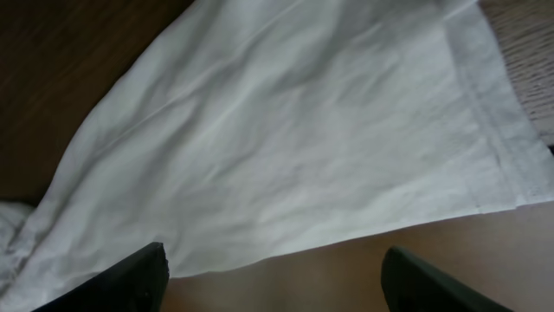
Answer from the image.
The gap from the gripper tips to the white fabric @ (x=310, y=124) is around 10.5 centimeters.
